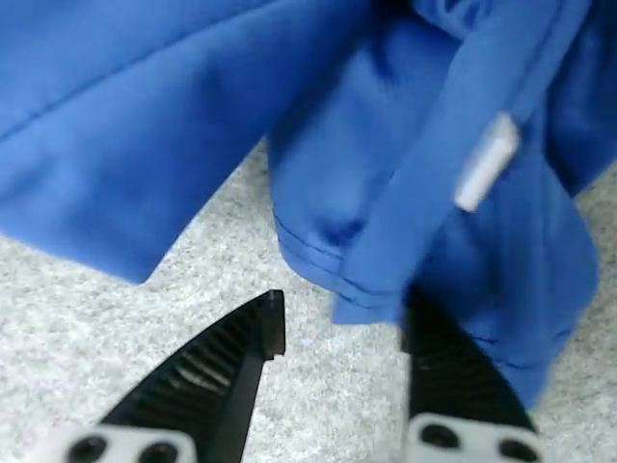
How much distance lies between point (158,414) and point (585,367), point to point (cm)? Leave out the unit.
16.0
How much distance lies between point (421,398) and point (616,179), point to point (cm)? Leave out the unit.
9.7
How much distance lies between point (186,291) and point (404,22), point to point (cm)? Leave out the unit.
10.6
